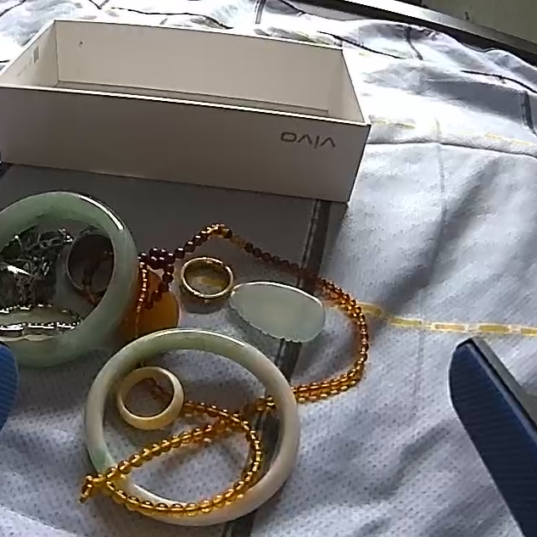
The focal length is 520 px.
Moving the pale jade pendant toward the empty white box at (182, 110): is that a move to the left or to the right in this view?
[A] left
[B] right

A

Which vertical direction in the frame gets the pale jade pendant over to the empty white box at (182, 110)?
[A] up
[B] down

A

